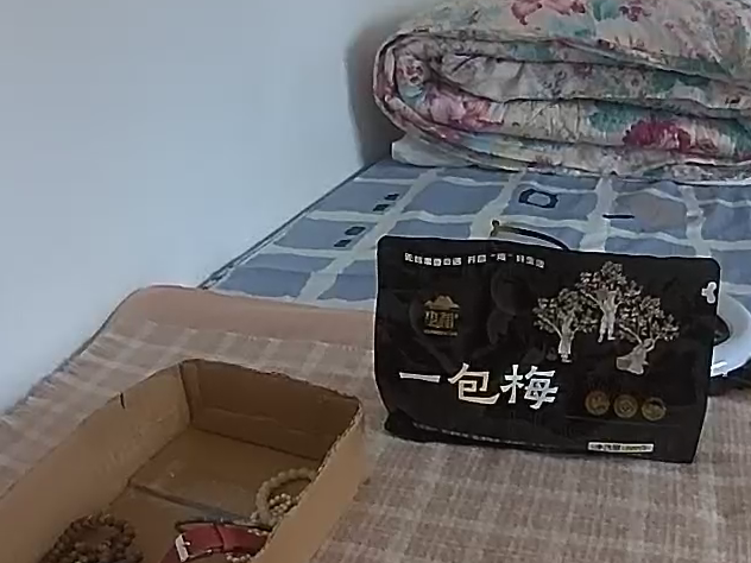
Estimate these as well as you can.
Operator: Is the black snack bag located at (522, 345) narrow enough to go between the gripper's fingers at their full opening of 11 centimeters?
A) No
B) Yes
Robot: A
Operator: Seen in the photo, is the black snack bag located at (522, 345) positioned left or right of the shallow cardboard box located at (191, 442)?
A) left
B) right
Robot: B
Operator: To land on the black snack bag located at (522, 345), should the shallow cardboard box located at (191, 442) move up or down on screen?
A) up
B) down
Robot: A
